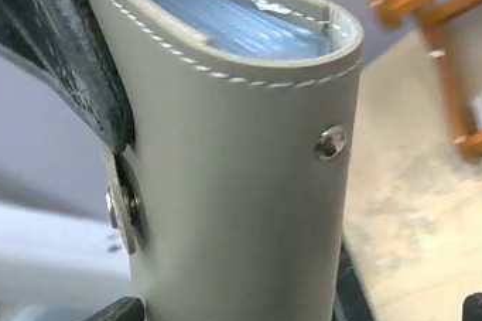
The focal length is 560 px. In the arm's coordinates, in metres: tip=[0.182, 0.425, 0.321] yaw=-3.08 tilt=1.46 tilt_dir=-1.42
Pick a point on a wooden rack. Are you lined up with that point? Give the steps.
Wooden rack: at (404, 2)
Spot straight below the gripper: (301, 302)
Gap right in the image ≈ -0.008 m, ignoring height (the point only appears right of the landing spot because of the viewpoint)
Gap up in the image ≈ 0.277 m
Image right, in the arm's axes = (cos(yaw), sin(yaw)) = (cos(-3.08), sin(-3.08)) = (-0.998, -0.062)
Image up, in the arm's axes = (-sin(yaw), cos(yaw)) = (0.062, -0.998)
Move = gap right × image right + gap up × image up = -0.008 × (-0.998, -0.062) + 0.277 × (0.062, -0.998) = (0.025, -0.276) m
Target = tip + move = (0.182, 0.425) + (0.025, -0.276) = (0.207, 0.149) m
Length of the move = √(0.025² + (-0.276)²) = 0.277 m
Lined up (within 0.02 m)? 0.277 ≥ 0.02, so no
